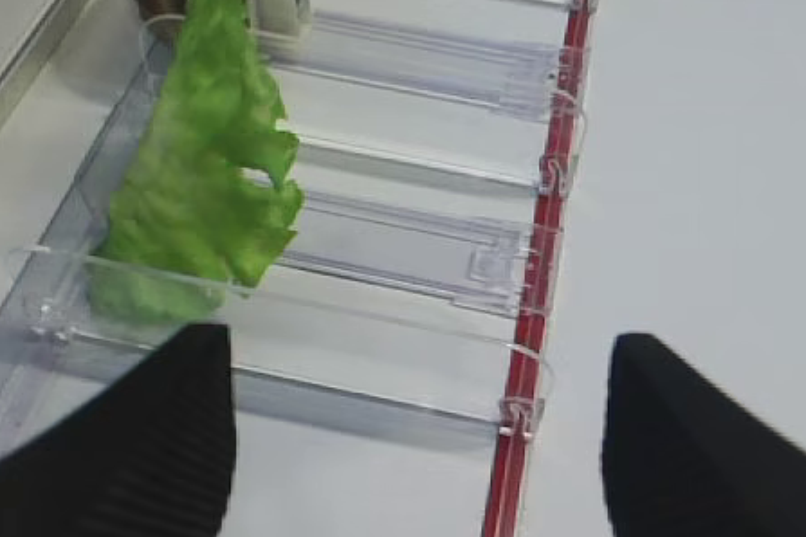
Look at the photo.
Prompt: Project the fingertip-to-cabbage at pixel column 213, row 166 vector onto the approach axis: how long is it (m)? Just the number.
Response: 0.156

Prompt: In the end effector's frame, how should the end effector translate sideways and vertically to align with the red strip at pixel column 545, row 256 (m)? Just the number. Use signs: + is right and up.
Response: 0.045, -0.080

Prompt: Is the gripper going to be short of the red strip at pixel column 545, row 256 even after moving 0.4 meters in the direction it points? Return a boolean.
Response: false

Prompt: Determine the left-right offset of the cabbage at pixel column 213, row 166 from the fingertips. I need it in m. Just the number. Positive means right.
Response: -0.067

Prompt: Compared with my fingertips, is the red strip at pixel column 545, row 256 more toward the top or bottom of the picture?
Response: top

